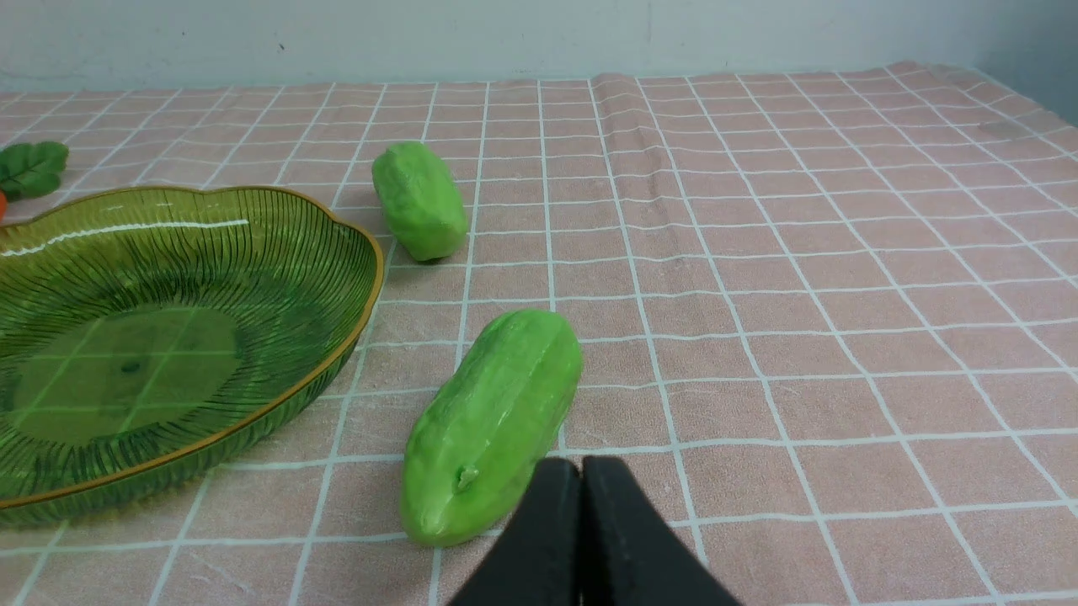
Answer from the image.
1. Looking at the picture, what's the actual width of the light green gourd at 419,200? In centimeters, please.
Approximately 4.7 cm.
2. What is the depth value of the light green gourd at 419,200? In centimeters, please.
Roughly 43.3 cm.
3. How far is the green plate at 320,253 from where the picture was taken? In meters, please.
Looks like 0.430 m.
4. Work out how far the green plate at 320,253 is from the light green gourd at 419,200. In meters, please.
That's roughly 0.063 m.
